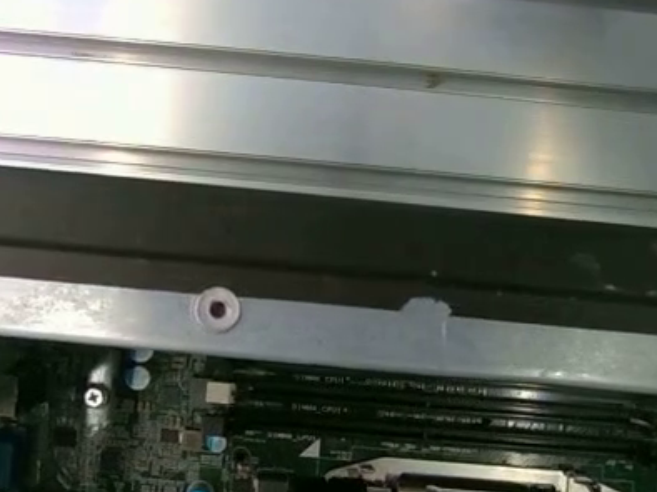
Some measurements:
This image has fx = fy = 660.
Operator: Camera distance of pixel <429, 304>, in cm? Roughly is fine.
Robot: 7 centimetres
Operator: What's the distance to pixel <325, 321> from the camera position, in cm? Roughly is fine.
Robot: 7 centimetres
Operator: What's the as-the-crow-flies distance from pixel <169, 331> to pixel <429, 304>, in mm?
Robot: 29 millimetres
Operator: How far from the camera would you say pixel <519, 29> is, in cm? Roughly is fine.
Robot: 26 centimetres
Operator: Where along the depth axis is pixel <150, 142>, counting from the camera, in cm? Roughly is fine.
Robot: 25 centimetres
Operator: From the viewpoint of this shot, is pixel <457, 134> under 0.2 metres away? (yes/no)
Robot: no
